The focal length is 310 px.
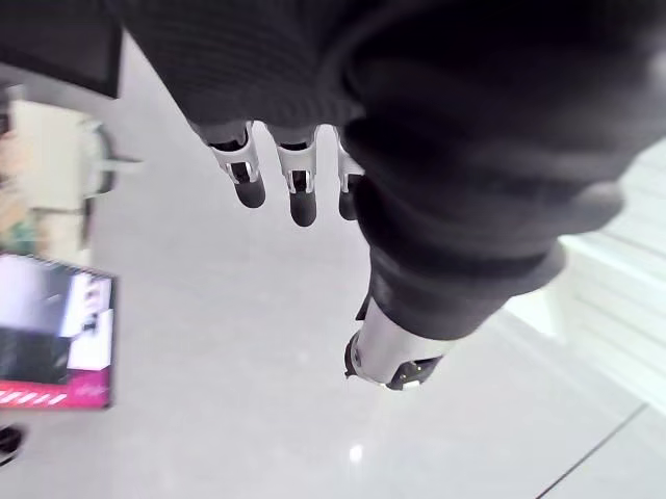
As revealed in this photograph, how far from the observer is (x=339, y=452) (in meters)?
0.667

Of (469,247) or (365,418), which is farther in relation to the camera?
(365,418)

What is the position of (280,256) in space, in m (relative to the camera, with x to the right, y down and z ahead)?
(-0.190, -0.010, 0.984)

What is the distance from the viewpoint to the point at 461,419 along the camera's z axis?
81.4 centimetres

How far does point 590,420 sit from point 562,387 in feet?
0.347

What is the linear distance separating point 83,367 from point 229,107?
2.059 ft

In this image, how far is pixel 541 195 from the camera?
0.052 meters

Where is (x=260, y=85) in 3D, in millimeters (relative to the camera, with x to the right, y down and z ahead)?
(-17, -36, 65)

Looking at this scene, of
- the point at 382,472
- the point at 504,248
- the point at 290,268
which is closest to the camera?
the point at 504,248

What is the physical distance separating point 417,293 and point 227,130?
0.070 meters

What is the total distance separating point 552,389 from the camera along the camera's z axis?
971 millimetres

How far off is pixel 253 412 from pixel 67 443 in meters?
0.310

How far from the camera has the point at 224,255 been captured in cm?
88.2

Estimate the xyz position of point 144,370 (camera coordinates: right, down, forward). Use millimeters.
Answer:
(-410, 231, 659)

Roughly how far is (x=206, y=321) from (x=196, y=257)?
0.178 meters

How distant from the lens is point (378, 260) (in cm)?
8.2

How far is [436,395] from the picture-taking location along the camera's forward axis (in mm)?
841

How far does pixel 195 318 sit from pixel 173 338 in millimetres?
68

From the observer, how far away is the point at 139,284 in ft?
2.531

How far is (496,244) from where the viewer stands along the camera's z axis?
2.58 inches

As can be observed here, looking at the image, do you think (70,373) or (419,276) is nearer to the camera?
(419,276)

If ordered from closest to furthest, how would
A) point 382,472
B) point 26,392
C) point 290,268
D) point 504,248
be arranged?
point 504,248 → point 26,392 → point 382,472 → point 290,268
